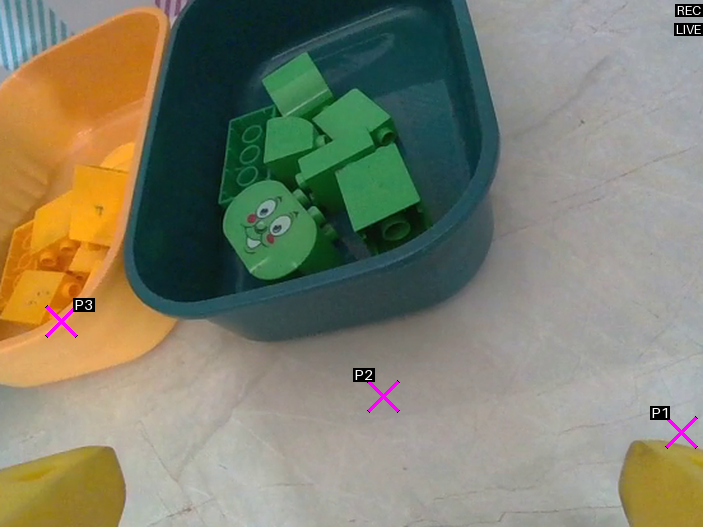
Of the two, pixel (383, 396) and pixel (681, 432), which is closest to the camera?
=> pixel (681, 432)
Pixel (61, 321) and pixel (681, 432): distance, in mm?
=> 246
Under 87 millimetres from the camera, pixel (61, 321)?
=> no
